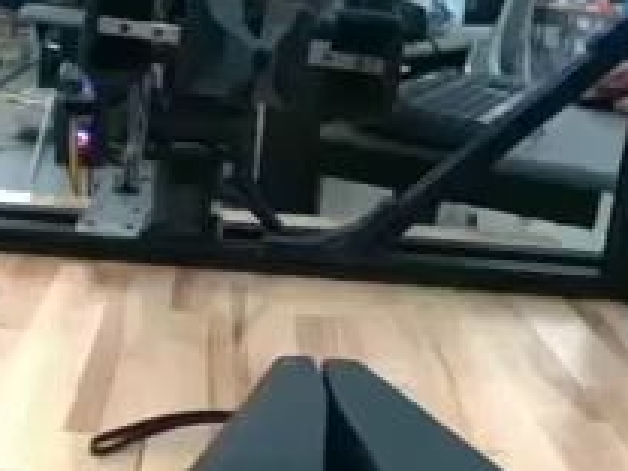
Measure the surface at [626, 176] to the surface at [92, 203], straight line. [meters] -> roughly 0.424 meters
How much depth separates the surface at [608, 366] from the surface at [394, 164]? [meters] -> I'd say 0.275 meters.
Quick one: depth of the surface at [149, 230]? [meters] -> The surface at [149, 230] sits about 0.762 meters away.
